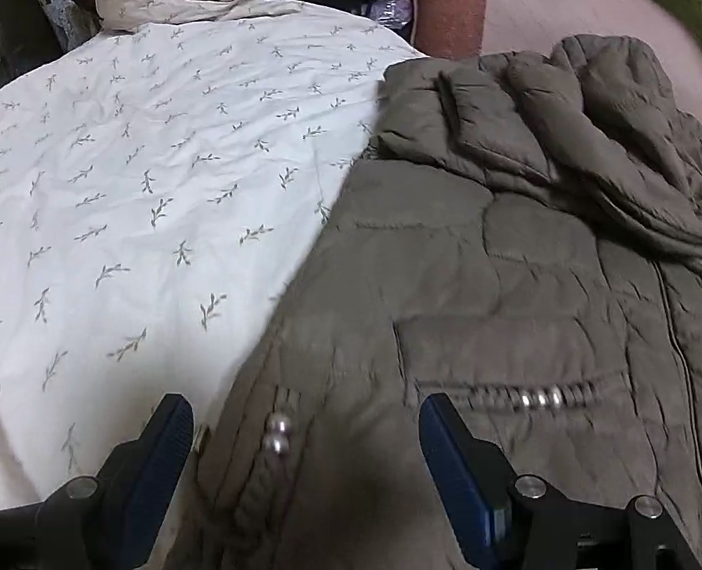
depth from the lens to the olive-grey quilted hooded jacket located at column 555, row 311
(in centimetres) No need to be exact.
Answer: 24 centimetres
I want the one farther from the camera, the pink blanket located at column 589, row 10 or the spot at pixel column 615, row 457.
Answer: the pink blanket located at column 589, row 10
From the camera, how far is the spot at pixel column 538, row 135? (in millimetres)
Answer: 291 millimetres
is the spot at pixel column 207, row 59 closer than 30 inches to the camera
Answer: yes
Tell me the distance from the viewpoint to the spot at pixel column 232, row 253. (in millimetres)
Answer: 271 millimetres
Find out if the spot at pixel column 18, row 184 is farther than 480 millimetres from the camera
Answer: no
